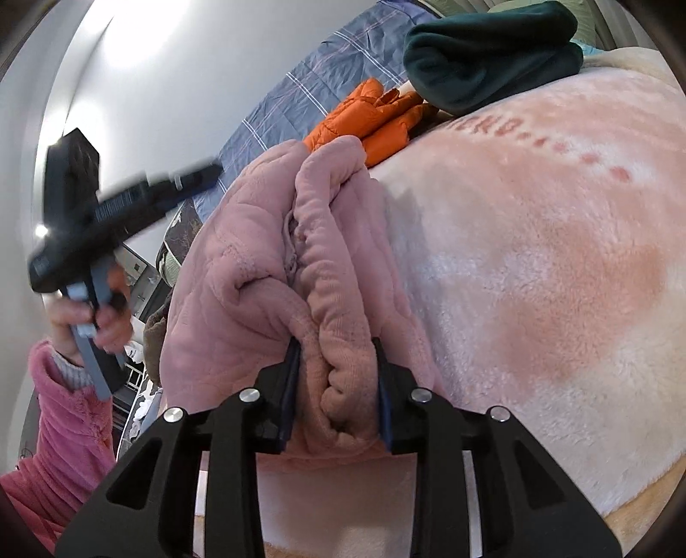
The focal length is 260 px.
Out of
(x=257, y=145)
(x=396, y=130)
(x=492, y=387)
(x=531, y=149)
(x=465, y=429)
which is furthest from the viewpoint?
(x=257, y=145)

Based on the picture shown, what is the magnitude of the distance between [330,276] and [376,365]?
0.043 meters

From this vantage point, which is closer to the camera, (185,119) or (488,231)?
(488,231)

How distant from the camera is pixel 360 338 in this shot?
4.08 inches

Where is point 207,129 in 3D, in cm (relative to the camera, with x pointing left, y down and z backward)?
(70.9, -82.1, -112.7)

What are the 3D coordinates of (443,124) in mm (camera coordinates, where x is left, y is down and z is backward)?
(-134, -205, -282)

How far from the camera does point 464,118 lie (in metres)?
0.232

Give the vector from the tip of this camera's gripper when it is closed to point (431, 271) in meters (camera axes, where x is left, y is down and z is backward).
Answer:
(-0.054, -0.044, -0.024)

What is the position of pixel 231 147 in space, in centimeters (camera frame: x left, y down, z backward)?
(53.0, -66.8, -111.0)

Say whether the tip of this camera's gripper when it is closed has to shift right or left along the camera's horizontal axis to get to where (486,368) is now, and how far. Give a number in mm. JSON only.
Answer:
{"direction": "right", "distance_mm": 61}

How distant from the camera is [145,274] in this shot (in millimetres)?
3352

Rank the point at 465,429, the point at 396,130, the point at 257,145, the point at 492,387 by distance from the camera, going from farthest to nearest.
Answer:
1. the point at 257,145
2. the point at 396,130
3. the point at 492,387
4. the point at 465,429

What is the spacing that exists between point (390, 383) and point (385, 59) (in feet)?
3.682

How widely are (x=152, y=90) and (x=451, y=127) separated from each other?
5.488 feet

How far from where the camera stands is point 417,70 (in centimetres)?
21.7

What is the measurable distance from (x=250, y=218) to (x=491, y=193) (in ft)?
0.476

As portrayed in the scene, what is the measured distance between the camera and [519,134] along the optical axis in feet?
0.464

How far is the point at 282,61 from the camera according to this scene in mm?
908

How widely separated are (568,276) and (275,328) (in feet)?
0.438

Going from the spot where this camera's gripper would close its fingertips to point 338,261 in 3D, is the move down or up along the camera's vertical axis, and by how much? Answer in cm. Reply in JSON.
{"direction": "up", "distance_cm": 4.6}

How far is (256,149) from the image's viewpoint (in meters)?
1.064

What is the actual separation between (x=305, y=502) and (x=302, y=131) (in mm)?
1142

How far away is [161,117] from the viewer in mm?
1065

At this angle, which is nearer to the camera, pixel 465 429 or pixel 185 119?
pixel 465 429

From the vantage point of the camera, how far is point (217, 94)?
1.010m

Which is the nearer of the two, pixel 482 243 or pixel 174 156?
pixel 482 243

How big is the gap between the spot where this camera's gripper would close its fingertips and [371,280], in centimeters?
4.1
